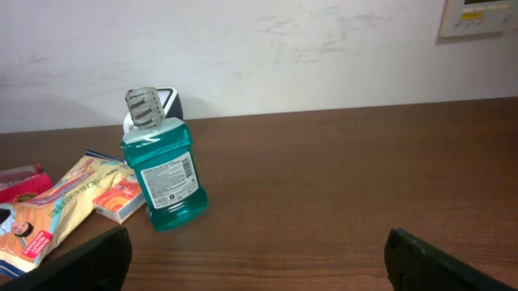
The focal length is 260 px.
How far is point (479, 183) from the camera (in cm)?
35.0
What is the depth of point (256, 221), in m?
0.333
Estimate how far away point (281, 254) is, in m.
0.287
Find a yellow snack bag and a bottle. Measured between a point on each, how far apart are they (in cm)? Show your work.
Yellow snack bag: at (38, 221), depth ≈ 30.6 cm
Bottle: at (157, 145), depth ≈ 28.0 cm
Gap in the image plane ≈ 17.6 cm
Depth gap = 30.6 - 28.0 = 2.6 cm
Straight-line distance = √(gap in the image plane² + depth gap²) = √(17.6² + 2.6²) = 17.8 cm
